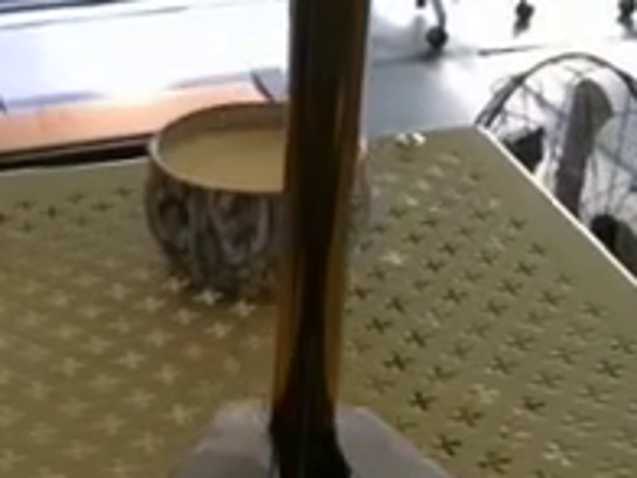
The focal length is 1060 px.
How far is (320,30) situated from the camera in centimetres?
8.6

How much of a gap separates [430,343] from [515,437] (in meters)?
0.038

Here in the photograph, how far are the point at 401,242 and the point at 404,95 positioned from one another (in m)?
2.760

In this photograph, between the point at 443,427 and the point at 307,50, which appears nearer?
the point at 307,50

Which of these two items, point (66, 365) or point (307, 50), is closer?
point (307, 50)

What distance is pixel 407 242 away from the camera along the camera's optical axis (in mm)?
315

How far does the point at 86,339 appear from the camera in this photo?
0.267 m

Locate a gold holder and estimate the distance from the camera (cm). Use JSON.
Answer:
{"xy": [310, 167], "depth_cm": 9.0}

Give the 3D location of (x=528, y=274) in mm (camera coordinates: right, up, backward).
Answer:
(57, -10, -298)

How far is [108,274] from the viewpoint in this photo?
294 mm

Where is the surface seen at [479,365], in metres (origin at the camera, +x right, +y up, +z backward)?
(0.038, -0.031, -0.261)

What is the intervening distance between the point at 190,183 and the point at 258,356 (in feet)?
0.157

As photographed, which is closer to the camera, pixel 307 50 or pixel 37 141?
pixel 307 50

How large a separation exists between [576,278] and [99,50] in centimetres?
309.2

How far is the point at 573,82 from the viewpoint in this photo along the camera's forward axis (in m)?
1.662

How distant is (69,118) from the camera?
75.1cm

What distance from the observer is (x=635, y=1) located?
3.625m

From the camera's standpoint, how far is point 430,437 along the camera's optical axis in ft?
0.779
